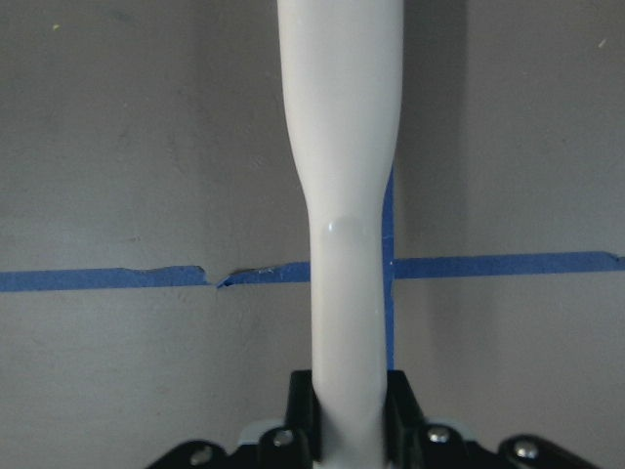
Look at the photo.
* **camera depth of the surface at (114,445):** 23.4 cm
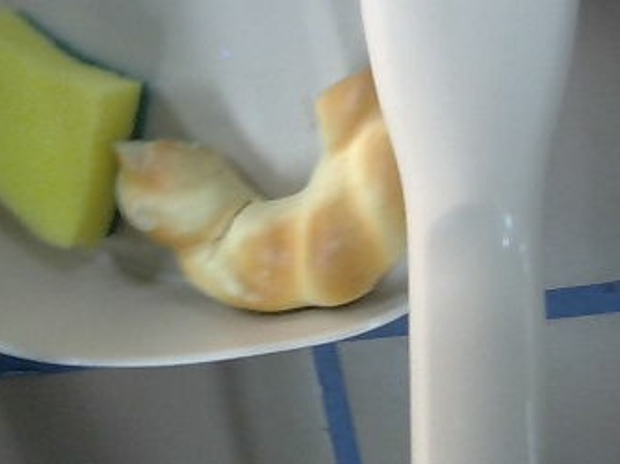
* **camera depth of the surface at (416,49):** 14.1 cm
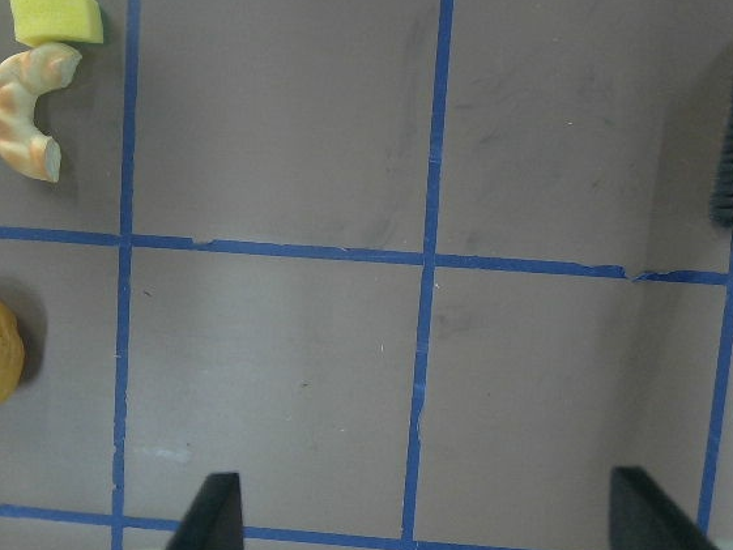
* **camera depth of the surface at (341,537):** 51.1 cm
